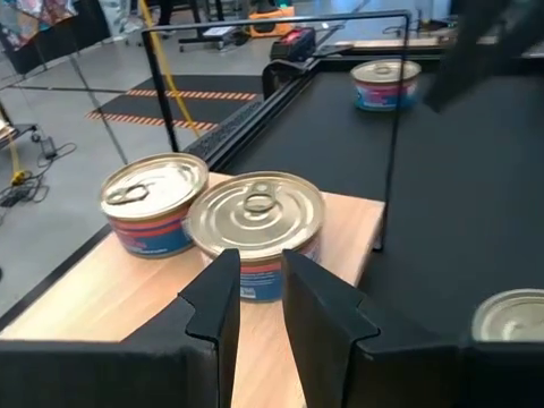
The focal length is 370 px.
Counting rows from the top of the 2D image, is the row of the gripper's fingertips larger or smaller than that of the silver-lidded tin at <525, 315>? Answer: smaller
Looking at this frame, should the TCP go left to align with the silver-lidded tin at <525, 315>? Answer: no
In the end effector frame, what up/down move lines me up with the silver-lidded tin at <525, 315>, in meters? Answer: down by 0.06 metres
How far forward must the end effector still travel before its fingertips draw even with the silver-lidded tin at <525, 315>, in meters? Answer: approximately 0.07 metres
